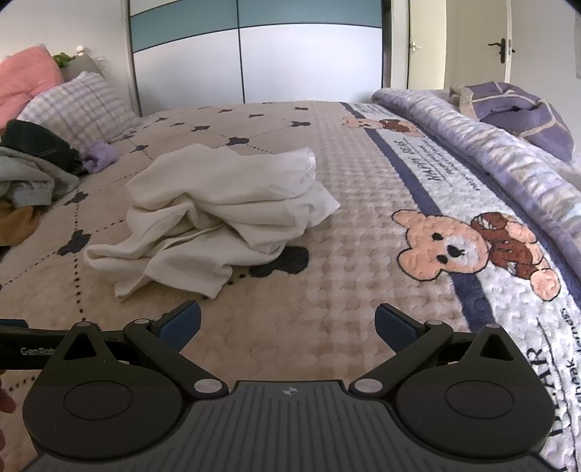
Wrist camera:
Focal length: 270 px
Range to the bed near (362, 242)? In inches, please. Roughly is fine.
Looks like 12in.
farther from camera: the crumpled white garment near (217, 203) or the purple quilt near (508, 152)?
The more distant is the purple quilt.
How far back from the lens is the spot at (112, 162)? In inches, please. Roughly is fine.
Its depth is about 24in.
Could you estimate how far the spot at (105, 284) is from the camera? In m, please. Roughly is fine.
Roughly 0.25m.
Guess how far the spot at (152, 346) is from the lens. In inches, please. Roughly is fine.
Roughly 3in.
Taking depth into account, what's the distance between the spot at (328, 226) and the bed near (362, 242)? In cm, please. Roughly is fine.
I'd say 5cm.
